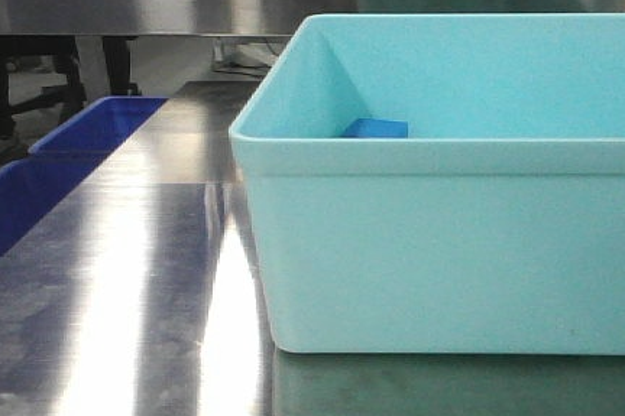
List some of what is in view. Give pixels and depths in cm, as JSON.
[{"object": "stainless steel shelf beam", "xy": [136, 3], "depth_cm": 66.3}]
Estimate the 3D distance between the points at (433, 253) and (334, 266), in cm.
3.9
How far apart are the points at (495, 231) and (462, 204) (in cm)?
1.8
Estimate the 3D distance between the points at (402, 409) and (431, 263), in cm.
7.2
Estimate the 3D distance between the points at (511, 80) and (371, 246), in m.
0.242
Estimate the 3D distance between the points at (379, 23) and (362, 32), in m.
0.013
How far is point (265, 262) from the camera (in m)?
0.282
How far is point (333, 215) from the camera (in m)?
0.271
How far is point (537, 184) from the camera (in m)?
0.263
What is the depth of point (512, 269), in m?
0.280
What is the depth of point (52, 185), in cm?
116.1
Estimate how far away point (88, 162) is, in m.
1.169
